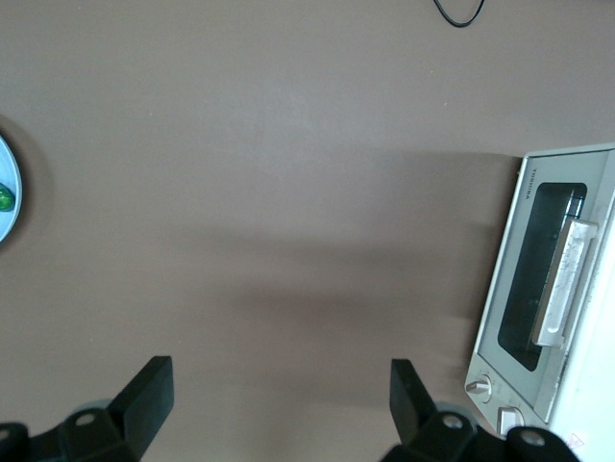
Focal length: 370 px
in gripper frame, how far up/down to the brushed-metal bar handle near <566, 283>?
2.8 centimetres down
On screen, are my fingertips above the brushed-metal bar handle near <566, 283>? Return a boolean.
false
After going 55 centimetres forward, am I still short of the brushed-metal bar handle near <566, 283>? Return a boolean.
false
